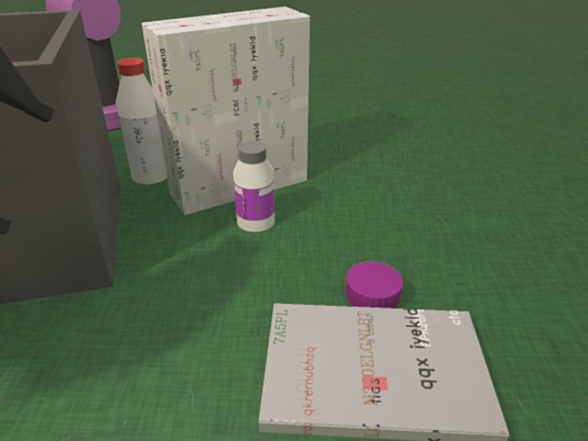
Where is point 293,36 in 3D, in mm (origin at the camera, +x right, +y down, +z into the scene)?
(-1, -205, 546)

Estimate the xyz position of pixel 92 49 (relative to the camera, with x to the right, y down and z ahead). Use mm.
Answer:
(-305, -259, 741)

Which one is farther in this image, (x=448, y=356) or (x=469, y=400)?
(x=448, y=356)

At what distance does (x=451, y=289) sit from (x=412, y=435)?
174 millimetres

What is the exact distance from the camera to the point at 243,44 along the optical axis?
0.522 m

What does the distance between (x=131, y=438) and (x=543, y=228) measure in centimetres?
48.5

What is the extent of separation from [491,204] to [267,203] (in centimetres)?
28.5

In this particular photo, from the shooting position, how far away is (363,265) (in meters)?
0.483

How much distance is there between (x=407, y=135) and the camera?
0.784 meters

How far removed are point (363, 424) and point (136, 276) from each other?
27.4 cm

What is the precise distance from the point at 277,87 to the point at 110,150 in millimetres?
219

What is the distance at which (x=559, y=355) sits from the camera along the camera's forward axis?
16.37 inches

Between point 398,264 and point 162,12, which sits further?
point 162,12

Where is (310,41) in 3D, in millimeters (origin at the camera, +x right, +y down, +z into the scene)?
(44, -459, 1259)

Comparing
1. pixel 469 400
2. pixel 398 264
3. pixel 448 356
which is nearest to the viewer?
pixel 469 400

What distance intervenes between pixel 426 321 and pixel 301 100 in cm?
30.4

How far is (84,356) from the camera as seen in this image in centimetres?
41.4

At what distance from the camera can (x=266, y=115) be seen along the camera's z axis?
580 millimetres

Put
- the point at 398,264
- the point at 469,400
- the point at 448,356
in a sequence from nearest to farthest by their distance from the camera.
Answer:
the point at 469,400, the point at 448,356, the point at 398,264

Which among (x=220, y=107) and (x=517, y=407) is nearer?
(x=517, y=407)

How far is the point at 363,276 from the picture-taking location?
0.469m

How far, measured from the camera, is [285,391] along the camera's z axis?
0.371 meters

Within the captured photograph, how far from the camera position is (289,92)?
0.580 meters
